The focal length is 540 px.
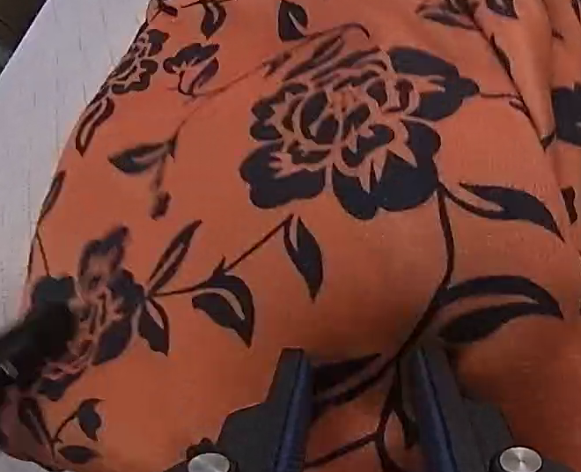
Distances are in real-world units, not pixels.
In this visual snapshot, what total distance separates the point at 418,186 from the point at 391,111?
0.088 feet

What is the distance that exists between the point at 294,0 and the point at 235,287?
5.40 inches

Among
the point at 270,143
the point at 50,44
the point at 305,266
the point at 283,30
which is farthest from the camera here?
the point at 50,44

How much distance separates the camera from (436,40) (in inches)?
5.83

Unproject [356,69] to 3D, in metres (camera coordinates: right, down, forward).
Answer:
(0.019, -0.051, 0.158)

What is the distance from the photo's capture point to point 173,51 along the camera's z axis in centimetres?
24.3

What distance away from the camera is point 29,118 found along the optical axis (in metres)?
0.451

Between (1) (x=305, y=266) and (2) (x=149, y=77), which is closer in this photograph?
(1) (x=305, y=266)

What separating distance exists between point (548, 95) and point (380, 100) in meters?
0.047

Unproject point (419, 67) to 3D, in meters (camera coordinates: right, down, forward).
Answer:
(0.035, -0.047, 0.143)

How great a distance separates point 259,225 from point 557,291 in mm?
77

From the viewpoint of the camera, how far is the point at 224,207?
156 mm

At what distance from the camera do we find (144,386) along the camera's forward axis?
14.0cm

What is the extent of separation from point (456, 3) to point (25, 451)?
0.206 m

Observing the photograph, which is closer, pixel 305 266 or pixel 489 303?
pixel 489 303

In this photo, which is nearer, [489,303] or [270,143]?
[489,303]

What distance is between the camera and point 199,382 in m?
0.134

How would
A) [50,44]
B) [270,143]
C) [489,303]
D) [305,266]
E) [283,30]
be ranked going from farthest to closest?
[50,44]
[283,30]
[270,143]
[305,266]
[489,303]

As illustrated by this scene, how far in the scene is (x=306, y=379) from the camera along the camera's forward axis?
109mm

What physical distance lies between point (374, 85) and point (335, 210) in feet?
0.137

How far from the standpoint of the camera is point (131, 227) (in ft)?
0.580

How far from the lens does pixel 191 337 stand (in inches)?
5.51

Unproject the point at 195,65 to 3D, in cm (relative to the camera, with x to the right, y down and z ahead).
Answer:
(-4.2, -7.3, 22.5)
